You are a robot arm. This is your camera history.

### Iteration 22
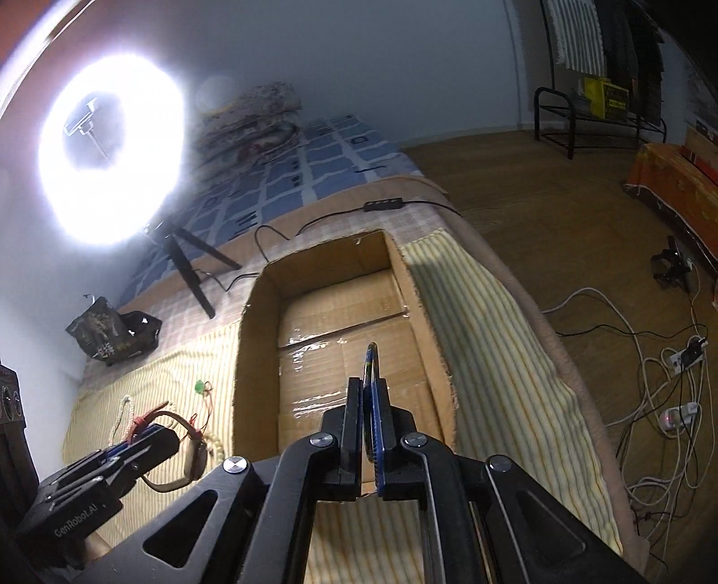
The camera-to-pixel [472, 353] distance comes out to 249 mm.
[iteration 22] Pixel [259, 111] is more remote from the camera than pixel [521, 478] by 710 mm.

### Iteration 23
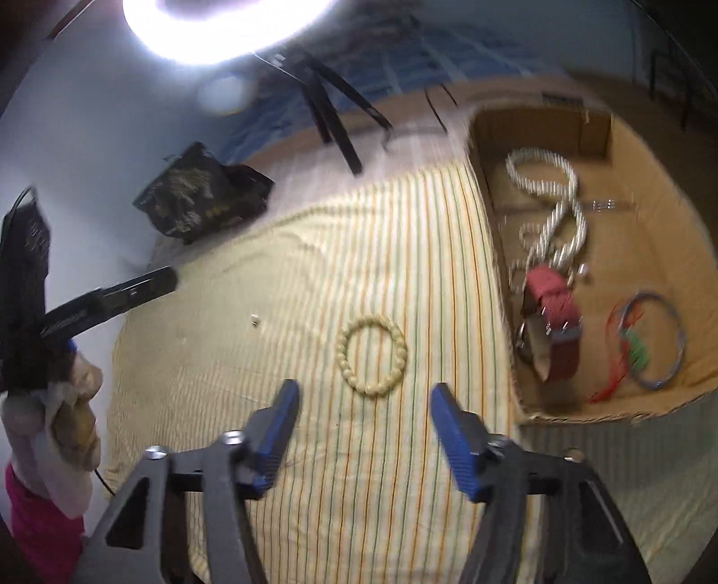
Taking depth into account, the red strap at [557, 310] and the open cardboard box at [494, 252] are 45 mm apart.
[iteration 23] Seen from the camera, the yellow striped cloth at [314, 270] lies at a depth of 265 mm.
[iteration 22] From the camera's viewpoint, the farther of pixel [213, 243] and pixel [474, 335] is pixel [213, 243].
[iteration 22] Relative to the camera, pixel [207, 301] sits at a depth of 413 mm.
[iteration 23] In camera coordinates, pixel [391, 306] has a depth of 214 mm.
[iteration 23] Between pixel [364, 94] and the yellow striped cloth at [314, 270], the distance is 489 mm.
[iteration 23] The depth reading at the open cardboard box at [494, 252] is 131 mm.
